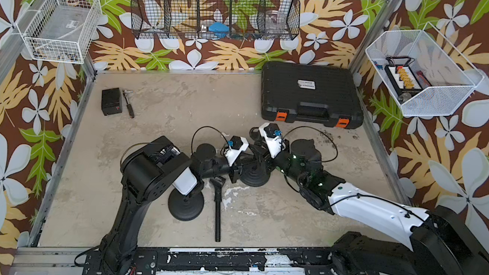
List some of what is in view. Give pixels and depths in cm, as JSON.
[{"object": "small ratchet screwdriver", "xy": [125, 92], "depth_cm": 113.4}, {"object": "small black box", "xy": [111, 102], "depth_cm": 107.7}, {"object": "black plastic tool case", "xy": [307, 90], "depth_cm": 107.4}]
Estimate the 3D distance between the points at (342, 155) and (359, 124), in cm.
13.7
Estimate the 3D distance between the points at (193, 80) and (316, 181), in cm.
70.0
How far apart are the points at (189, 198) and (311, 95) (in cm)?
63.3
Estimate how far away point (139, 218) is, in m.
0.611
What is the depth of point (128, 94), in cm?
114.4
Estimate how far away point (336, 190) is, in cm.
60.9
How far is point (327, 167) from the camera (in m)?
0.948
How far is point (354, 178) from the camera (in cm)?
92.7
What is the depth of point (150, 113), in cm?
109.4
